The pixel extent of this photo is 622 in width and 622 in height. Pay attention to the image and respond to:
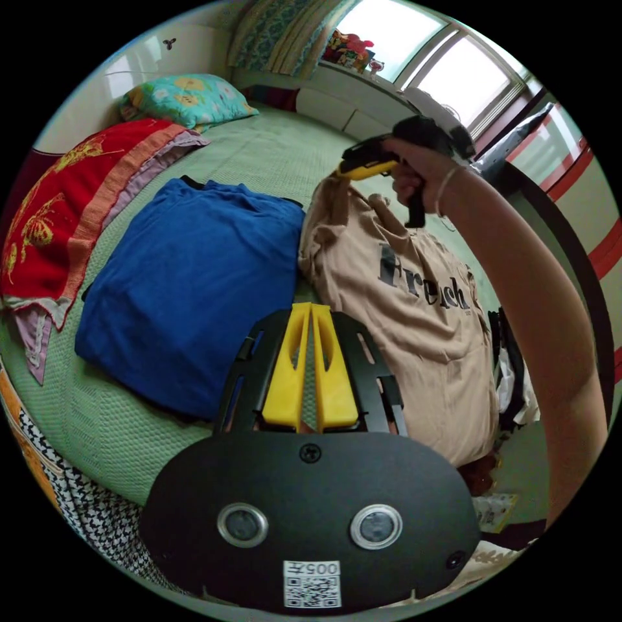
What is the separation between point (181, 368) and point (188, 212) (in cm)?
26.8

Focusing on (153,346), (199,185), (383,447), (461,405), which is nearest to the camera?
(383,447)

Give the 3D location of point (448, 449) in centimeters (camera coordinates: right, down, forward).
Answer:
(34.6, 34.6, 30.8)

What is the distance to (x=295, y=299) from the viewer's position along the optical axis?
0.288 m

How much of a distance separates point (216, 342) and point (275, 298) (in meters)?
0.103

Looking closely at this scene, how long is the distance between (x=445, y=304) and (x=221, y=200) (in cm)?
65.5

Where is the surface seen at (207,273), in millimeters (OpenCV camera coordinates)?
(-150, -58, 228)

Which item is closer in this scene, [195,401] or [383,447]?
[383,447]

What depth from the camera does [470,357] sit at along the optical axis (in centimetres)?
44.9

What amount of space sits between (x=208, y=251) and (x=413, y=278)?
478 millimetres

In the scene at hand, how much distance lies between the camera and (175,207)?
0.240m

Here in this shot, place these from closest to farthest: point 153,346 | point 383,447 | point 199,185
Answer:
point 383,447 < point 153,346 < point 199,185

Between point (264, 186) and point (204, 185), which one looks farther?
point (264, 186)

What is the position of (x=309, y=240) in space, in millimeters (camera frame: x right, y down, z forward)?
(-7, -127, 297)

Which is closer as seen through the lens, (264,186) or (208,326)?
(208,326)

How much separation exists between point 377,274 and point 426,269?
0.772 ft

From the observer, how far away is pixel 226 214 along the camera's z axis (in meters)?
0.282

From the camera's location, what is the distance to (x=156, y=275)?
193 mm

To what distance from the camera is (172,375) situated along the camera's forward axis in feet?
0.589

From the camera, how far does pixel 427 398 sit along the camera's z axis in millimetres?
337

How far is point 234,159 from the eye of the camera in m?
0.413

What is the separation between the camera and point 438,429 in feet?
1.044

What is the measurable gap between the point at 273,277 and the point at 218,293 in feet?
0.280
